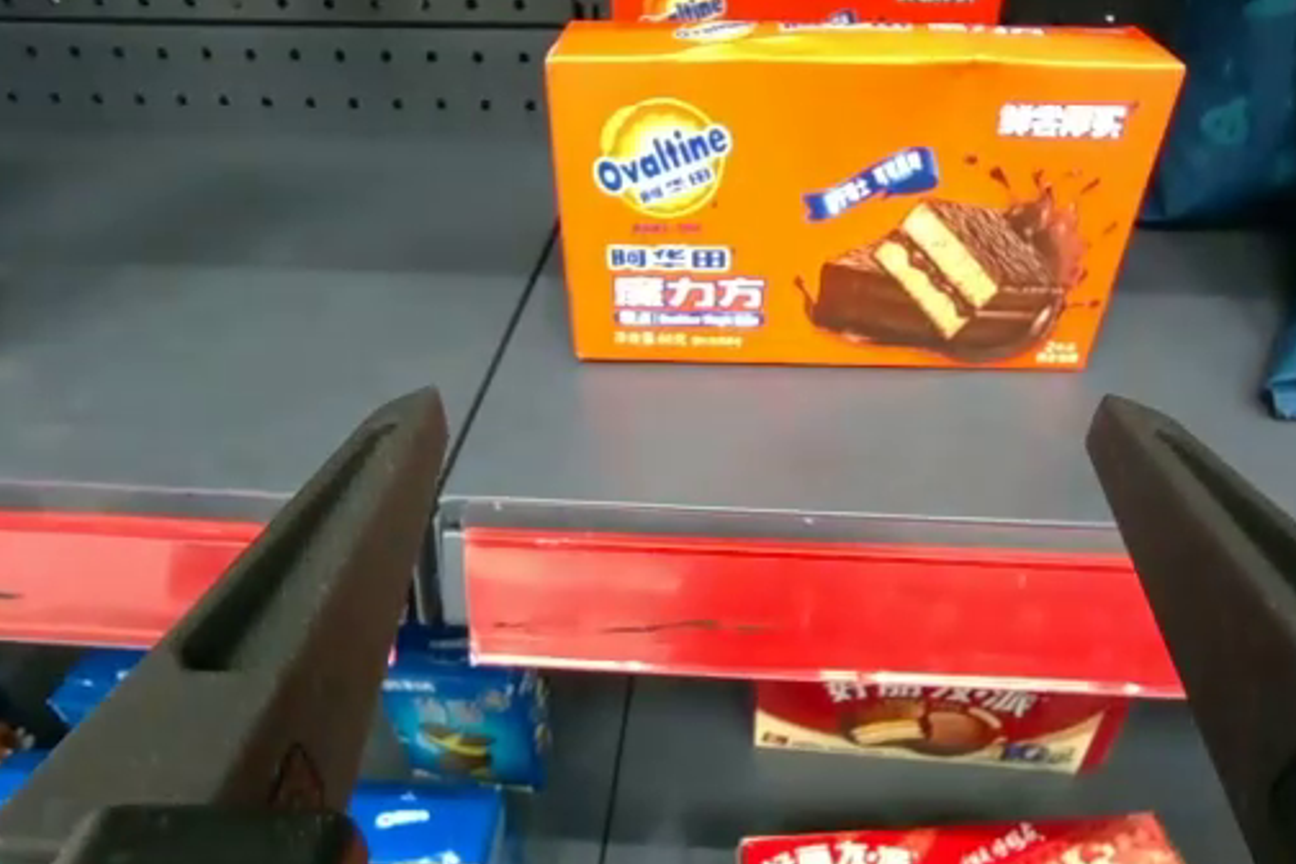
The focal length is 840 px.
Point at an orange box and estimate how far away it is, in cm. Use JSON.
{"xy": [852, 189], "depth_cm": 26.1}
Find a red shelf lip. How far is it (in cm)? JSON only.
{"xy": [590, 600], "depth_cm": 24.3}
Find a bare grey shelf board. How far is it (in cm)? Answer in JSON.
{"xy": [713, 790], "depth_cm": 62.8}
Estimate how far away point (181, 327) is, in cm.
31.4
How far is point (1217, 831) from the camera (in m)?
0.604
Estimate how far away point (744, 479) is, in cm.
25.2
